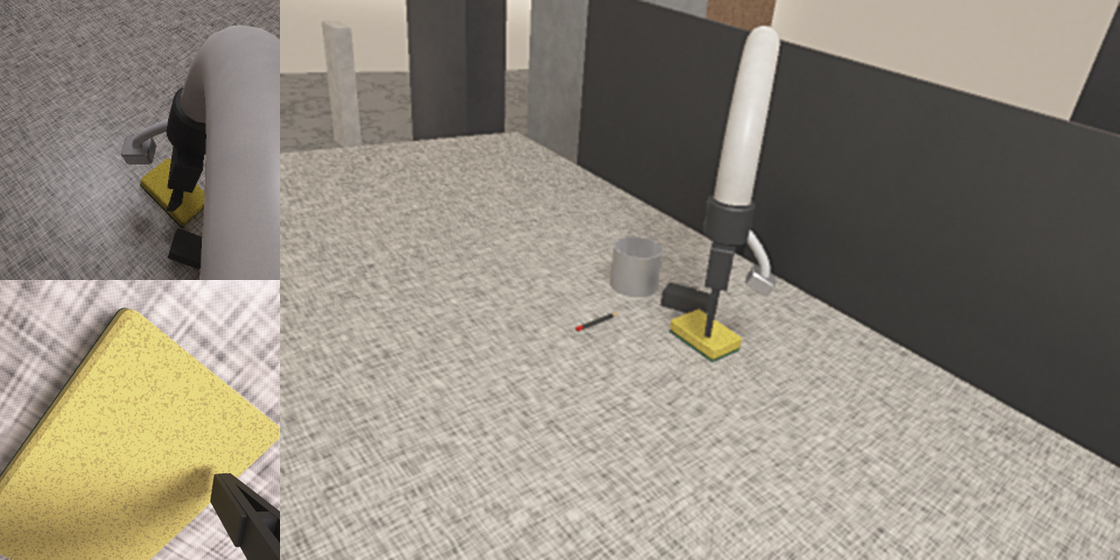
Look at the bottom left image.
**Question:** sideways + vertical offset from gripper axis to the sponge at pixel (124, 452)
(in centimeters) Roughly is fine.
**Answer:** Shift it 1 cm to the right and 1 cm up.

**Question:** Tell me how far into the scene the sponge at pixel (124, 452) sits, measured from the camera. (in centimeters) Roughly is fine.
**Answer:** It's roughly 10 cm from the lens.

